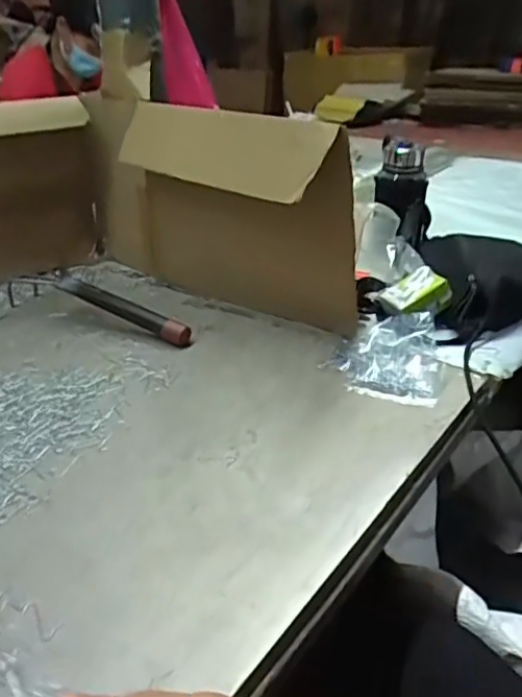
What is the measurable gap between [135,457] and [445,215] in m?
0.965

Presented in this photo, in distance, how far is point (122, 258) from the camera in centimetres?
102.4

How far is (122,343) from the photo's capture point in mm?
765

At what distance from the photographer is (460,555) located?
29.63 inches

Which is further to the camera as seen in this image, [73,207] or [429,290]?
[73,207]

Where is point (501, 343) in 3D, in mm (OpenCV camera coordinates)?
(286, -6, 708)

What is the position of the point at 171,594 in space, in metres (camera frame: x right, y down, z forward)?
(-0.064, 0.174, 0.425)

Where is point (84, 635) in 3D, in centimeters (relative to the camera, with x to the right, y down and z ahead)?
(-11.8, 19.2, 40.1)

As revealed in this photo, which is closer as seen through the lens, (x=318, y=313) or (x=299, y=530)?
(x=299, y=530)

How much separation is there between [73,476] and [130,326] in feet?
0.918

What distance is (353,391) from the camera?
0.640 meters

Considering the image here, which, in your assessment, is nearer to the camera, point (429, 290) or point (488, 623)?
point (488, 623)

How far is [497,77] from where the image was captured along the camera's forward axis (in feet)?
7.958

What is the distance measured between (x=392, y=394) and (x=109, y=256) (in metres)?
0.608

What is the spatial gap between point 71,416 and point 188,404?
0.402 feet

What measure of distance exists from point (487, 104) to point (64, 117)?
188.9cm

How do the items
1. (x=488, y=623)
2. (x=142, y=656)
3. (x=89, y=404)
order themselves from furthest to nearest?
(x=89, y=404), (x=488, y=623), (x=142, y=656)

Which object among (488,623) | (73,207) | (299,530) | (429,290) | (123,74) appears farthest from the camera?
(73,207)

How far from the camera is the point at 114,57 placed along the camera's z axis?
2.831 ft

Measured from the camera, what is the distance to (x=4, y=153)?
92.7cm

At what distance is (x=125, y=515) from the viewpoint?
1.641 feet

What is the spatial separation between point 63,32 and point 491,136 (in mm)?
1649

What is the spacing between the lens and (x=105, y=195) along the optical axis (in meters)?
0.981
